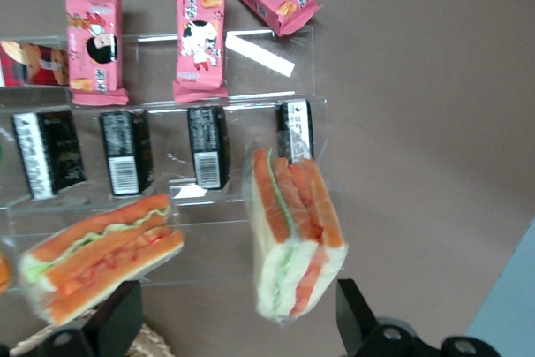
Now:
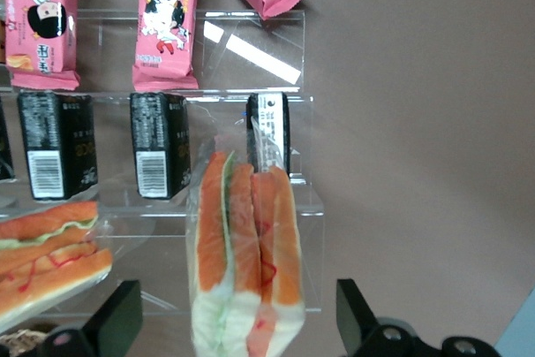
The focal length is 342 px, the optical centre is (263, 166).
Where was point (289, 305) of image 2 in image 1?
[336, 247]
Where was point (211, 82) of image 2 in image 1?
[236, 90]
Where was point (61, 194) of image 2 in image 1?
[136, 190]
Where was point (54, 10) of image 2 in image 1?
[108, 40]
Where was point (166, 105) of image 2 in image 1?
[216, 115]
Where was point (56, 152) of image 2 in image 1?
[131, 157]
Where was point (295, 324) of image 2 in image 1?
[336, 266]
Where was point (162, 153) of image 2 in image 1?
[215, 153]
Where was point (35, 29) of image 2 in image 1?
[93, 57]
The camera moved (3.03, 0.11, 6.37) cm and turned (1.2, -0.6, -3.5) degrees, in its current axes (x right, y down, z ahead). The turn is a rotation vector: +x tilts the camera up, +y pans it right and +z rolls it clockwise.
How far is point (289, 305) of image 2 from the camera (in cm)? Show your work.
Same point in image 1: (336, 247)
Lens distortion: small
Without the rotation = (336, 247) rotated by (-1.2, 0.6, 3.5) degrees = (335, 259)
Disparity in x = 335 − 289 = 46 px
Pixels from centre = 335 − 263 = 72 px
Depth = (focal length × move right − pixels from centre × move ahead) / disparity = (342 × 3.03 − 72 × 6.37) / 46 = (1036.26 − 458.64) / 46 = 577.62 / 46 = 12.6 cm
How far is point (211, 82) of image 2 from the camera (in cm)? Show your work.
Same point in image 1: (236, 90)
Lens distortion: small
Without the rotation = (236, 90) rotated by (-1.2, 0.6, 3.5) degrees = (244, 96)
Disparity in x = 244 − 211 = 33 px
Pixels from centre = 244 − 263 = -19 px
Depth = (focal length × move right − pixels from centre × move ahead) / disparity = (342 × 3.03 − (-19) × 6.37) / 33 = (1036.26 − (-121.03)) / 33 = 1157.29 / 33 = 35.1 cm
